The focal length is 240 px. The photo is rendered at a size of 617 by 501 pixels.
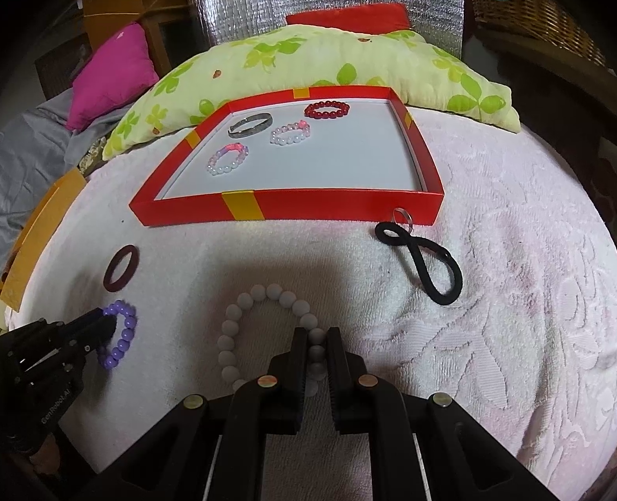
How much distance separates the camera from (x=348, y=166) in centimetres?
20.7

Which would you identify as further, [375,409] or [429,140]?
[429,140]

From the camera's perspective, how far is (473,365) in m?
0.10

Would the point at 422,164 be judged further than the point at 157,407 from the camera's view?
Yes

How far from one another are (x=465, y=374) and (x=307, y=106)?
13.57 inches

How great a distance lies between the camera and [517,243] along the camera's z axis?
145 mm

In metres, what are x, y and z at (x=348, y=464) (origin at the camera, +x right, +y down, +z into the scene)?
(0.019, 0.102, 0.080)

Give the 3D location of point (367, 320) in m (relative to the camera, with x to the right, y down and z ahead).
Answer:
(0.032, 0.038, 0.124)

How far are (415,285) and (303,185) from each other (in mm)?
120

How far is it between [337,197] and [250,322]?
93mm

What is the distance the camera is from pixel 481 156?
223 millimetres

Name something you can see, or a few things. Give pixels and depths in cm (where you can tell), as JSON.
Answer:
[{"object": "black hair tie", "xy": [423, 257]}, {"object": "white bead bracelet", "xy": [235, 333]}, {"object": "red bead bracelet", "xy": [327, 109]}, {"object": "red tray", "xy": [310, 206], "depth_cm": 16.2}, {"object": "metal bangle", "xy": [251, 124]}]

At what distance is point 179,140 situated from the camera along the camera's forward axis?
350 millimetres

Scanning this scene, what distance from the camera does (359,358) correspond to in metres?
0.09

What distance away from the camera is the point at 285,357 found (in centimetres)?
9.7

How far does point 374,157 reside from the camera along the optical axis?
21.3 cm

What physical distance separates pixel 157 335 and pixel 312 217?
138 mm

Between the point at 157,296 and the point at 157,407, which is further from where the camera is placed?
the point at 157,296
